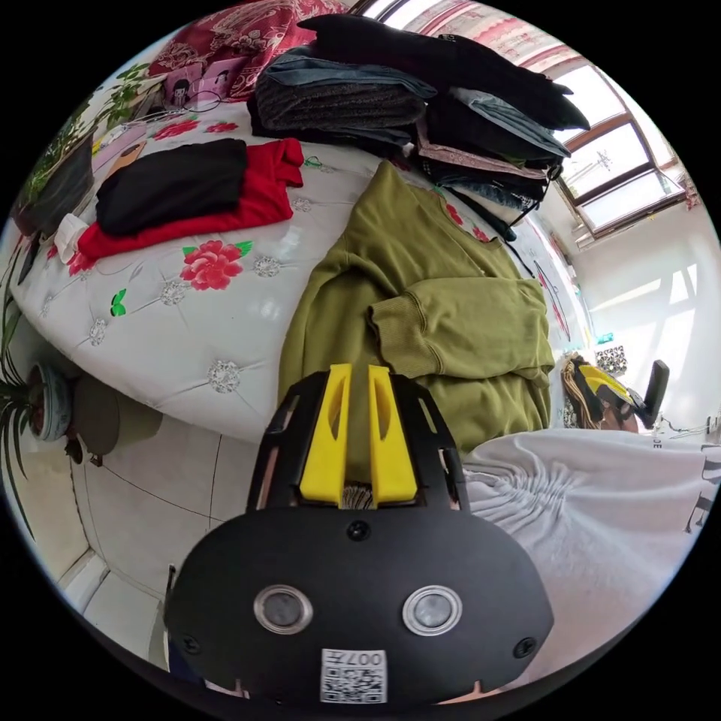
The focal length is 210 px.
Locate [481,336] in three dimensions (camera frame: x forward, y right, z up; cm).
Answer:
(33.2, 20.4, 5.2)

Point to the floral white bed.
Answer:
[150,300]

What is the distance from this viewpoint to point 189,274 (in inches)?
7.21

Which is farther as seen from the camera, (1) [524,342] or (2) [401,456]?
(1) [524,342]

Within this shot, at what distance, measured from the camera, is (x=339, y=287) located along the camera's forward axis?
0.251 meters

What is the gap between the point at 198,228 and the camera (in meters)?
0.184

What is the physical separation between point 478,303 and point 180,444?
1.216 meters

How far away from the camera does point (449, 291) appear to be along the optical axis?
32.1 cm

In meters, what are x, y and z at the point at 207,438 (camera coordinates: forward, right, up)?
(0.775, -0.713, -0.329)

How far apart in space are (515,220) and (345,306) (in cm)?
68.6

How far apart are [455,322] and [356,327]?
170 millimetres

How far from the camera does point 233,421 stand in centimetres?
18.9

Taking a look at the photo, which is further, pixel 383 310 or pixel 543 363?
pixel 543 363

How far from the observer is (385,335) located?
25.5 centimetres

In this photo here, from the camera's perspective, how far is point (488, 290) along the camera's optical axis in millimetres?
376

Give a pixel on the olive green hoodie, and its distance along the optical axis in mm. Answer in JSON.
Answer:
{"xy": [420, 300], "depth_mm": 274}

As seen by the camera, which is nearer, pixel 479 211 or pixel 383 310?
pixel 383 310

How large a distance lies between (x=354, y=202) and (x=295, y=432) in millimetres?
392

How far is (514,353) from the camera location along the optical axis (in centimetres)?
35.7
